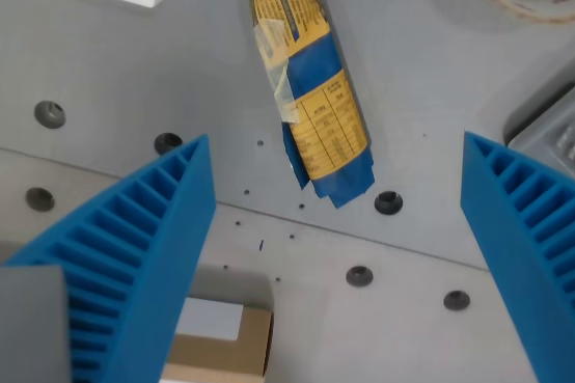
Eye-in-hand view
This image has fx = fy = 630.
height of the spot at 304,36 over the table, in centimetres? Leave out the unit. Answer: 2.0
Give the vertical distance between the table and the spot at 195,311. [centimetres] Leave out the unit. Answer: 1.6
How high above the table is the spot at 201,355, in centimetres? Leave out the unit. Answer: 5.2
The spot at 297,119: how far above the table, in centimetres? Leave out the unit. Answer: 3.2
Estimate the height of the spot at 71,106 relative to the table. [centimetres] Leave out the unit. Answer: 0.0
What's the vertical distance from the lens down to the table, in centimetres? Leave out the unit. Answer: 34.1
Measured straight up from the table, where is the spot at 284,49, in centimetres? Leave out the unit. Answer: 2.6
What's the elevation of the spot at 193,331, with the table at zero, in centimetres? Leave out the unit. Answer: 3.5
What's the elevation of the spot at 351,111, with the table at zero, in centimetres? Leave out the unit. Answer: 1.9
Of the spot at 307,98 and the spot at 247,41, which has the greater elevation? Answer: spot at 307,98
